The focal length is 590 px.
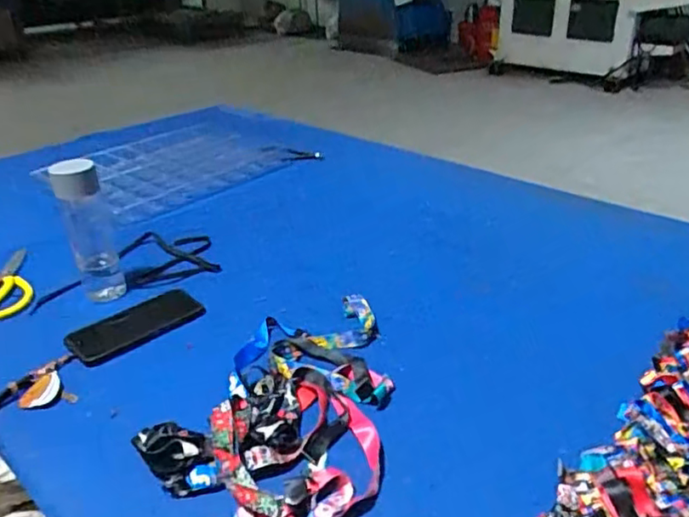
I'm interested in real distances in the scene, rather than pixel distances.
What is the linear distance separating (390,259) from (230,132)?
54.0 centimetres

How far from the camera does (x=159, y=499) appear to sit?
0.618 m

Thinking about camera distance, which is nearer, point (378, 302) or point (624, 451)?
point (624, 451)

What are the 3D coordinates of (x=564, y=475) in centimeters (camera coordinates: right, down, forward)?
(20.9, 20.6, 55.3)

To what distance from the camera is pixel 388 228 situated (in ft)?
4.169

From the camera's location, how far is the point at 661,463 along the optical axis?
526 mm

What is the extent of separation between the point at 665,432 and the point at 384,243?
0.784m

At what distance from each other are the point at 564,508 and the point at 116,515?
0.438 metres

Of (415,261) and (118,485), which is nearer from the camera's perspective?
(118,485)

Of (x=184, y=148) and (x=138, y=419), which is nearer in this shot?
(x=138, y=419)

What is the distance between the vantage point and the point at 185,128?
58.69 inches

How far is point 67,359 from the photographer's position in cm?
74.3

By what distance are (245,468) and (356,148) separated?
952 millimetres

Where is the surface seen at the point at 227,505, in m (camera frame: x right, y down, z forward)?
(-0.122, 0.258, 0.620)

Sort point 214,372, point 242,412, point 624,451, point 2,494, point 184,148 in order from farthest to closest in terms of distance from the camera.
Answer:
1. point 184,148
2. point 2,494
3. point 214,372
4. point 242,412
5. point 624,451

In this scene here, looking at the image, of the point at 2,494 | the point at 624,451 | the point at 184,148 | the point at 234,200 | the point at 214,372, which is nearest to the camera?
the point at 624,451

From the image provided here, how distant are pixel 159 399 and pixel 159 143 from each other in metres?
0.922

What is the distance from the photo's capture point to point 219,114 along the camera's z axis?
5.268 ft

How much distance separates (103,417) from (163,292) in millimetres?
269

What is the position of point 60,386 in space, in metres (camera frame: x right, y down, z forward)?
(-0.330, 0.149, 0.698)

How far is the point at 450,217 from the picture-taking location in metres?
1.198

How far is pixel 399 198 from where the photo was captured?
1.226 meters

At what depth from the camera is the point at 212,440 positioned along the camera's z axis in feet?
1.894
